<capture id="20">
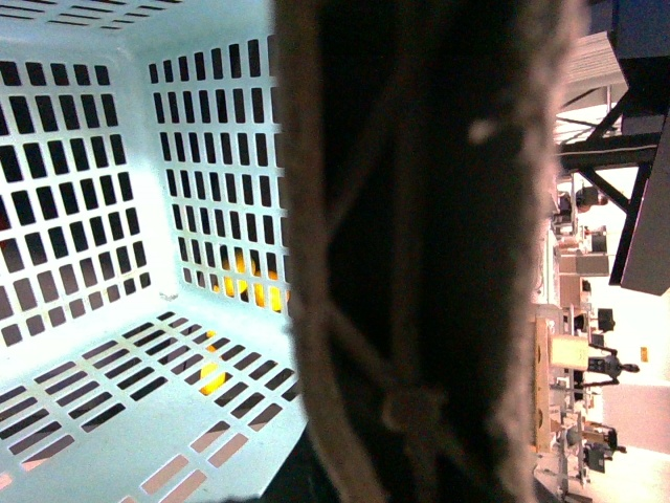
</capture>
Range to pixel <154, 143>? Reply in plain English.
About 302 mm from the camera.
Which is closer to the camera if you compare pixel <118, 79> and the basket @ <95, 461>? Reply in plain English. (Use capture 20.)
I'd say the basket @ <95, 461>.
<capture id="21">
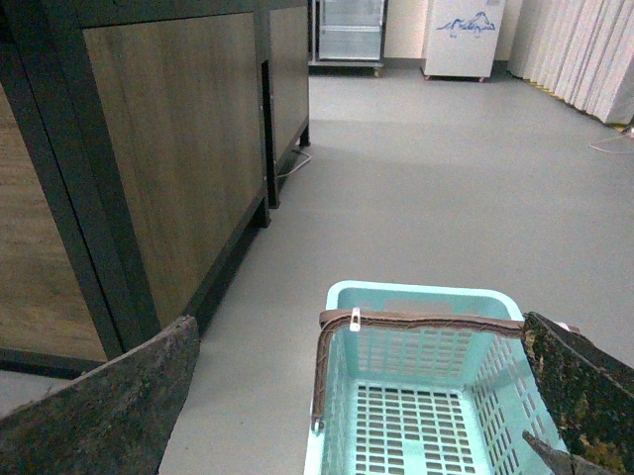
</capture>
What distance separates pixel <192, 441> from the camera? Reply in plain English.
It's roughly 619 mm from the lens.
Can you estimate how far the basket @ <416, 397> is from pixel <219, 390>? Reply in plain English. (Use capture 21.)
Best guess: 347 mm.
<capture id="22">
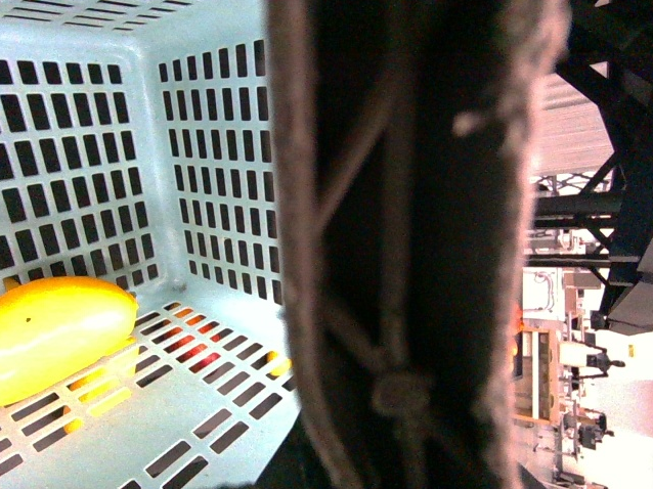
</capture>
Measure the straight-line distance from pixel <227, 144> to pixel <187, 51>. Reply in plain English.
Looks like 62 mm.
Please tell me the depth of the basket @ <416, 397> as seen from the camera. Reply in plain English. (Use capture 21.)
Approximately 687 mm.
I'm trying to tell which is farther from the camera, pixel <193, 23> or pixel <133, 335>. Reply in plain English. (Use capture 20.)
It's pixel <133, 335>.
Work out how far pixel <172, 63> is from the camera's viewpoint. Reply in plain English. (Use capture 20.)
Maybe 256 mm.
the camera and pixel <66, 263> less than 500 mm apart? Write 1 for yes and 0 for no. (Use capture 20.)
1
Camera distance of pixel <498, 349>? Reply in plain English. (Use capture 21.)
597 mm, roughly.
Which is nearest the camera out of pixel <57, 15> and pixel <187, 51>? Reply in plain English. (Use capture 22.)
I'd say pixel <57, 15>.
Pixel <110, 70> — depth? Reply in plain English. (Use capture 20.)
Looks like 261 mm.
